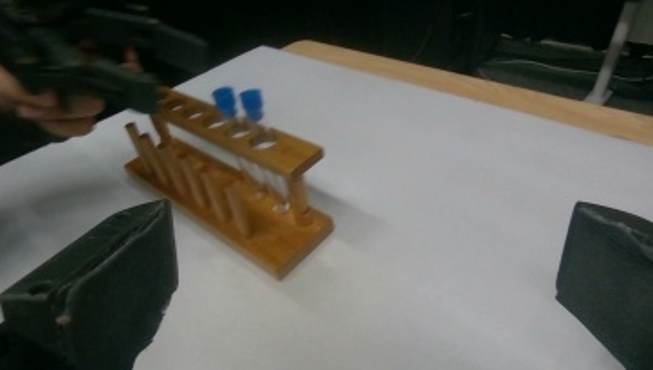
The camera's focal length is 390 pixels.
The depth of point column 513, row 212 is 0.331 m.
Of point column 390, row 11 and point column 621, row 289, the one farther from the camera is point column 390, row 11.
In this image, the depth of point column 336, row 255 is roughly 0.315 m.
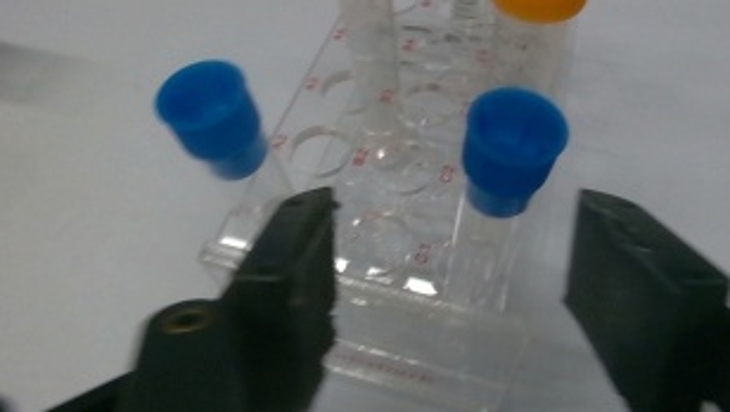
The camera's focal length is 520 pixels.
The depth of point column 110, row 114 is 0.262 m.
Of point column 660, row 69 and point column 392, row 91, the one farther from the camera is point column 660, row 69.
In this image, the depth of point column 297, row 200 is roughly 0.095 m.
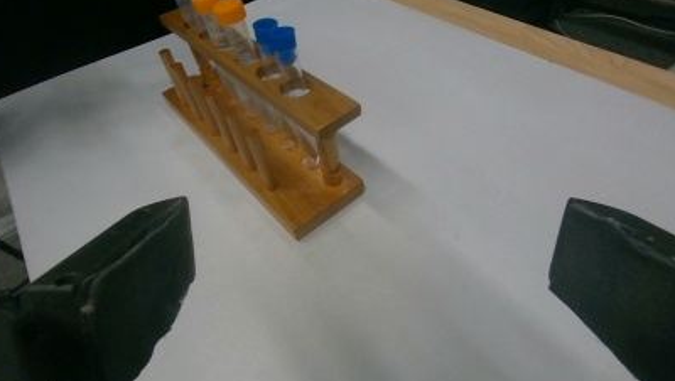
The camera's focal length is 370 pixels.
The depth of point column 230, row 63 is 0.275 m.
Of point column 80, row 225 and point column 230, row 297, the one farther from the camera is point column 80, row 225.
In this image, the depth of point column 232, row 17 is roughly 0.247 m.
